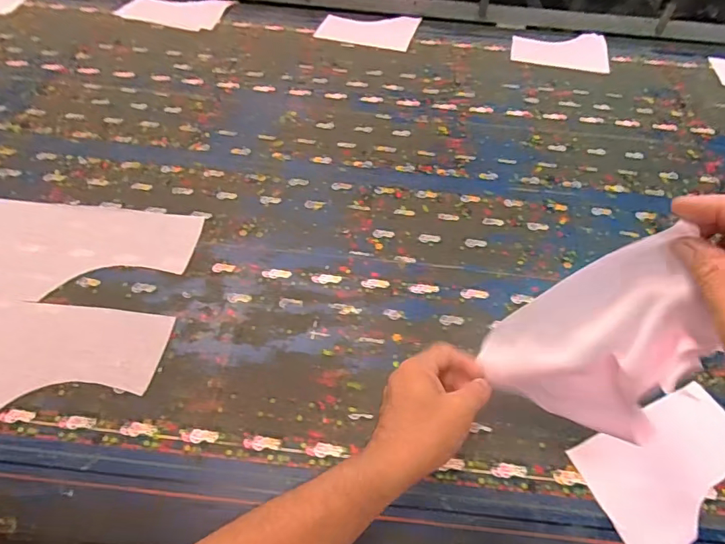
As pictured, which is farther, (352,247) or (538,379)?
(352,247)

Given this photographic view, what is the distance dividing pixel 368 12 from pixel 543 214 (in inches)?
32.95

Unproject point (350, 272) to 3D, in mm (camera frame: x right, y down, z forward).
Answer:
(-18, 2, 707)

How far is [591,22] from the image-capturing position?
1240mm

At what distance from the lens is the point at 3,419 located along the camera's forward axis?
57.5 centimetres

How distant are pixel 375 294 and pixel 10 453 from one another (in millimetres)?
498

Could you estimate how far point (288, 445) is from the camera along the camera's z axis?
55.2 centimetres

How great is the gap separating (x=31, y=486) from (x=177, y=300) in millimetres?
281

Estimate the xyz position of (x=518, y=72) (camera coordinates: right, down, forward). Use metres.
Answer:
(0.369, -0.467, 1.071)

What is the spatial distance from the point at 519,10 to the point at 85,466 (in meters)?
1.43

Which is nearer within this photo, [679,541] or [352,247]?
[679,541]

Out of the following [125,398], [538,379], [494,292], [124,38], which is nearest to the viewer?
[538,379]

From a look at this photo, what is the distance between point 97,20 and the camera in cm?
122.0

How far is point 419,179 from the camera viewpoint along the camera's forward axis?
2.757ft

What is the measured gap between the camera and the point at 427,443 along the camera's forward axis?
0.35 meters

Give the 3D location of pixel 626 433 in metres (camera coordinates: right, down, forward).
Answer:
(0.224, 0.137, 0.367)

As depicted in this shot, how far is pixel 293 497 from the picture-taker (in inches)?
13.47

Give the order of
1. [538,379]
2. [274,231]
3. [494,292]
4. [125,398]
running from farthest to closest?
[274,231], [494,292], [125,398], [538,379]

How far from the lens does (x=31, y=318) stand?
0.67 metres

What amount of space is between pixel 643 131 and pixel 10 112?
130.8 cm

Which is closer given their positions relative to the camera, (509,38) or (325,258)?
(325,258)

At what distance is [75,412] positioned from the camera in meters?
0.58

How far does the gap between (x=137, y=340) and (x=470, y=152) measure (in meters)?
0.66
